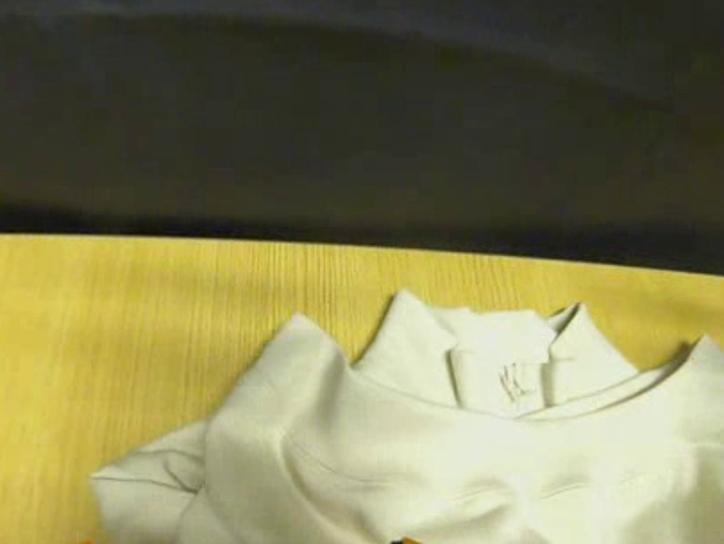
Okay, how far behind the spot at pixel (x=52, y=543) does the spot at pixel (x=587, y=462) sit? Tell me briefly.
6.5 centimetres behind.
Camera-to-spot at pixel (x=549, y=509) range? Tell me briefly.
Somewhere near 29.1 centimetres.
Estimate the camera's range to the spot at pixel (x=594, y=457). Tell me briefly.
I'd say 31.6 centimetres.
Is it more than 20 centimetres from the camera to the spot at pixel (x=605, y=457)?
yep
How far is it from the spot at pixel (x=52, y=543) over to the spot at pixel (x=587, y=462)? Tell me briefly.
Estimated: 31.9 centimetres.
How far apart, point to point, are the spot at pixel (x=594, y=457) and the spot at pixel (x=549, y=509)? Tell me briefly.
Roughly 5.0 centimetres in a straight line.
